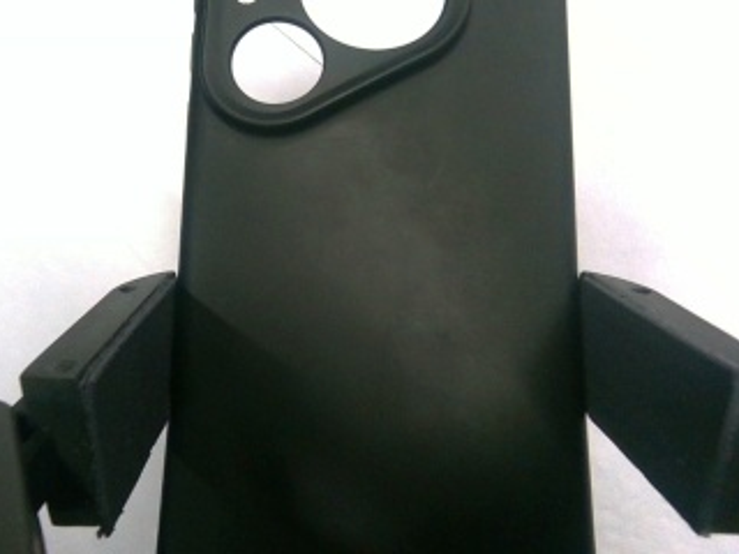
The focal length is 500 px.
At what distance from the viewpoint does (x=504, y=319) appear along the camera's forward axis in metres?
0.085

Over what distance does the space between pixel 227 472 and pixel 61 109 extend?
16.6cm

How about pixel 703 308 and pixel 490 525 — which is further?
pixel 703 308

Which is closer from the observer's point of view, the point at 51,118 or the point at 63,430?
the point at 63,430

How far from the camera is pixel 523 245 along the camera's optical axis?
87 mm

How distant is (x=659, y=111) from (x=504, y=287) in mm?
122

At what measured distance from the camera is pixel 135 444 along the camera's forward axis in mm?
68

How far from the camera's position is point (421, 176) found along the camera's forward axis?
0.086m

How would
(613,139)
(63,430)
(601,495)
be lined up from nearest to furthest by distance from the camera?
(63,430)
(601,495)
(613,139)

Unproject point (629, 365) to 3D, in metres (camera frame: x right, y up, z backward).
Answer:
(0.039, -0.013, -0.079)

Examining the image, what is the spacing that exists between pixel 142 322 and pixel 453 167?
56mm

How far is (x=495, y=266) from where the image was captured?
0.085 meters

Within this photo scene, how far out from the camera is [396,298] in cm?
8.2

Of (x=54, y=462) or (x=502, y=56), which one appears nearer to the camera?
(x=54, y=462)

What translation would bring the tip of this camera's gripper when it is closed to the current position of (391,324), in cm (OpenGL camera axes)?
(0.4, 0.1, 3.1)

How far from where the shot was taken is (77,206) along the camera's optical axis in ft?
0.543

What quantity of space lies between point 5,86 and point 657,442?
234mm

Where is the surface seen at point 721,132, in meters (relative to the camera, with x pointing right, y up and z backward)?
(0.109, 0.045, -0.165)

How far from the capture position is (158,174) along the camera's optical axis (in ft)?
0.552

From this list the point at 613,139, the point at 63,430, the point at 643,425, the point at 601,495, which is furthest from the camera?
the point at 613,139

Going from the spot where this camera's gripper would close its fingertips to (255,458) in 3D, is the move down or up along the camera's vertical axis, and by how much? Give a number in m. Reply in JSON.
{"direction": "down", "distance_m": 0.020}

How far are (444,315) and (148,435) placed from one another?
5.0 cm

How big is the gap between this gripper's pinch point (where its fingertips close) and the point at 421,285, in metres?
0.032

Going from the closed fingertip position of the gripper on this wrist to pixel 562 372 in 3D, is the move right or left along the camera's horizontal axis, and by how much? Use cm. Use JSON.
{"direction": "right", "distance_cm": 3.3}

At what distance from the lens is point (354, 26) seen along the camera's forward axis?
0.184 m

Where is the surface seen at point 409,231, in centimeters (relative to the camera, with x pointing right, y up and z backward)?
(0.7, 0.7, -8.4)
